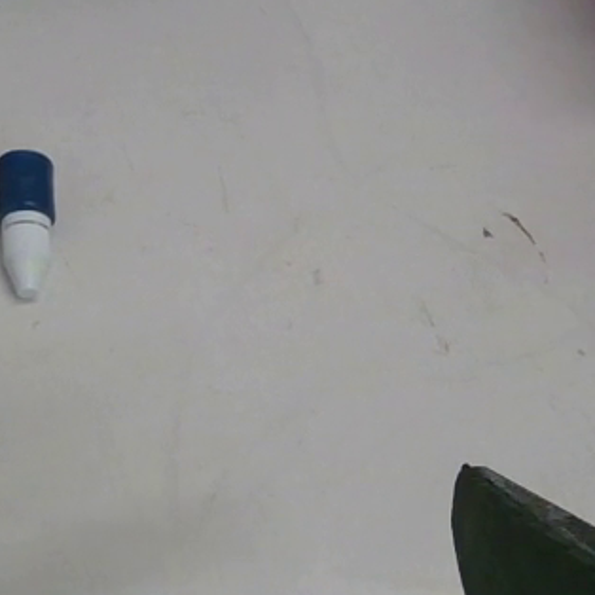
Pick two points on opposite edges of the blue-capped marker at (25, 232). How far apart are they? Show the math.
True size ≈ 5.4 cm
Edges: (25, 150), (25, 298)
Size in pixels = 298 − 150 = 148 px
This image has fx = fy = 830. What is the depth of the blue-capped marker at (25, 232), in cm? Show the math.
Distance = focal length × true size / size in pixels = 830 × 5.4 / 148 = 30.3 cm
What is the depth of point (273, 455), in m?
0.27
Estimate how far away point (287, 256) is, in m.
0.31
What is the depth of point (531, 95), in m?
0.38
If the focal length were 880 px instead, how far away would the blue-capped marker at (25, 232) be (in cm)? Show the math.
Distance = focal length × true size / size in pixels = 880 × 5.4 / 148 = 32.1 cm
